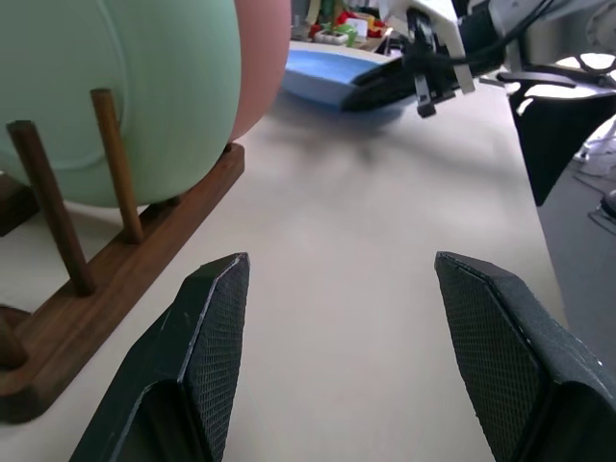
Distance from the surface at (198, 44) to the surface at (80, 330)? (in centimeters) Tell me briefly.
12.4 centimeters or so.
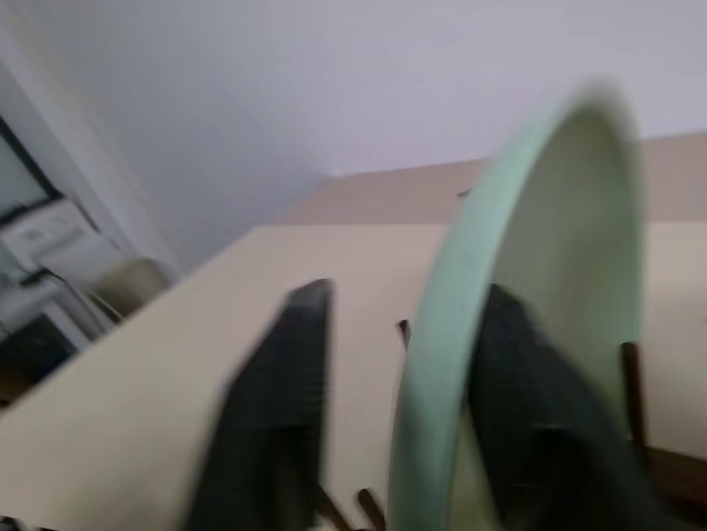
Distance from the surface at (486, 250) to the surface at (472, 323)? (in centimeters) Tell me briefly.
1.4 centimeters or so.
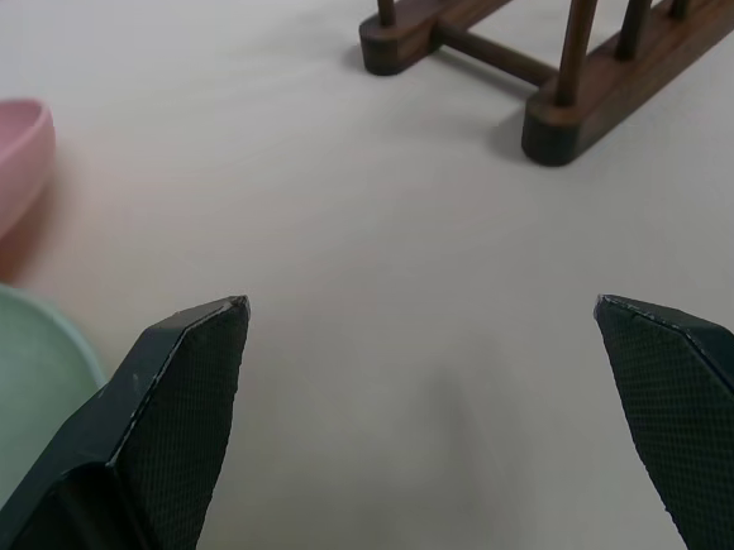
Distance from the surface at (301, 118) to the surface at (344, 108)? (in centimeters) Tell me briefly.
2.0 centimeters or so.
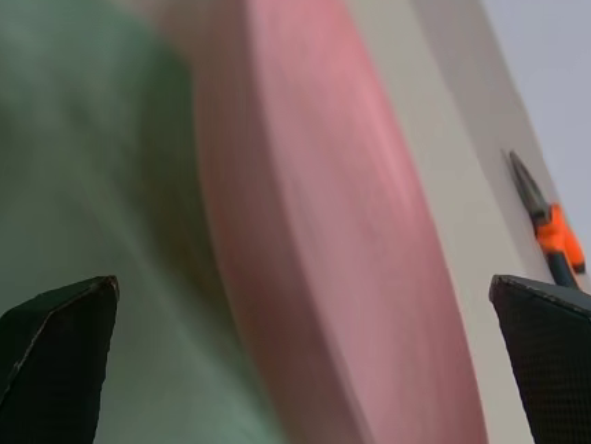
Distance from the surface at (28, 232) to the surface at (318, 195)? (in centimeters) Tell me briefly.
11.2 centimeters or so.
